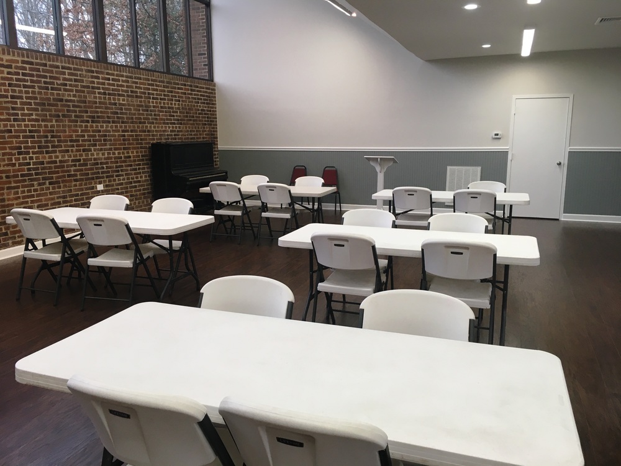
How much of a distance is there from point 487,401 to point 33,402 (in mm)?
2402

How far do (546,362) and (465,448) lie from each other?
0.57 m

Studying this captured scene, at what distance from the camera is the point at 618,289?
4.39 m

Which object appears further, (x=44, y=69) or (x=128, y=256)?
(x=44, y=69)

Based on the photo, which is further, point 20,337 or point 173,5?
point 173,5

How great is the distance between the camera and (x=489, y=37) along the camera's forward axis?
20.7 ft

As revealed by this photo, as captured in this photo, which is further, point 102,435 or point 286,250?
point 286,250

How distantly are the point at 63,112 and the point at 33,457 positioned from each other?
5.19m

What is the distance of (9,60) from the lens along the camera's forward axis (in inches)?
215

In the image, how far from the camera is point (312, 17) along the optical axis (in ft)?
28.7

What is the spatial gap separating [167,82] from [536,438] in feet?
26.8

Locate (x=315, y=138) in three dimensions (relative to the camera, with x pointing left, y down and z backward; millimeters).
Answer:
(-88, -1787, -9188)

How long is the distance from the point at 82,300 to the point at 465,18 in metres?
4.80

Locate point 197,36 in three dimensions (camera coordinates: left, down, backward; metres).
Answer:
(2.16, -3.75, -9.27)

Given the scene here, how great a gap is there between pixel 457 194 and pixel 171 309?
156 inches

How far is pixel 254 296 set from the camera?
2135 millimetres

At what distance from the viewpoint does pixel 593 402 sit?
253 centimetres

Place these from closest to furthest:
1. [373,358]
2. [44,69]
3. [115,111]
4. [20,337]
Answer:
[373,358]
[20,337]
[44,69]
[115,111]

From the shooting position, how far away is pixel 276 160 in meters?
9.53

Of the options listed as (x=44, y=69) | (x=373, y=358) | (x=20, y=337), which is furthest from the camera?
(x=44, y=69)

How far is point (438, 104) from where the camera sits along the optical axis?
8281mm

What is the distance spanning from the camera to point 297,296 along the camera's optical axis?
166 inches

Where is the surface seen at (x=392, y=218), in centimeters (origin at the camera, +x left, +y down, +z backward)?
(-66, -12, -389)
